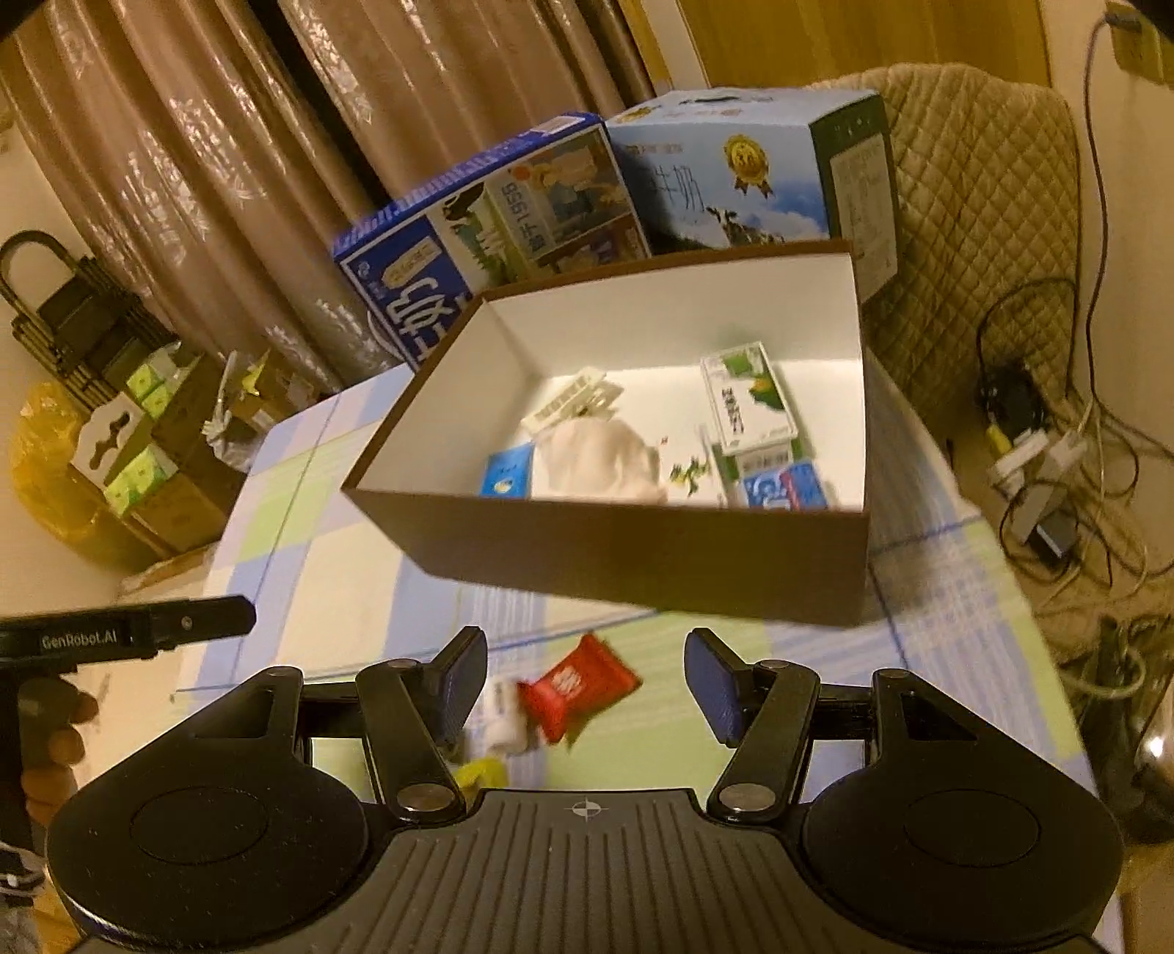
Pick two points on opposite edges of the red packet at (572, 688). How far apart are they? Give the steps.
True size ≈ 6.6 cm
Edge pixels: (532, 718), (616, 657)
Size in pixels = √((616 − 532)² + (718 − 657)²) = 104 px
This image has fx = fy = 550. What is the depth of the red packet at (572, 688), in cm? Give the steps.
Depth = focal length × true size / size in pixels = 550 × 6.6 / 104 = 34.9 cm
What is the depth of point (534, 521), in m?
0.30
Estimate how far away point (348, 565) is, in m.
0.51
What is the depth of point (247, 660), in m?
0.48
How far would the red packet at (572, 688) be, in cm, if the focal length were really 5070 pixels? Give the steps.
Depth = focal length × true size / size in pixels = 5070 × 6.6 / 104 = 321.8 cm
